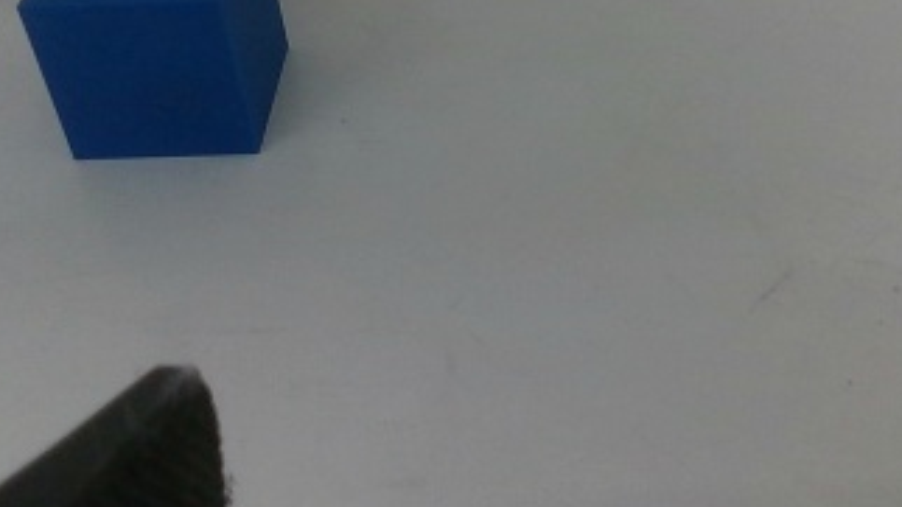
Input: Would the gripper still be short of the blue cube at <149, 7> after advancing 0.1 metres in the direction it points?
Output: yes
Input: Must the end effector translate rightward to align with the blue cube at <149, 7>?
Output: no
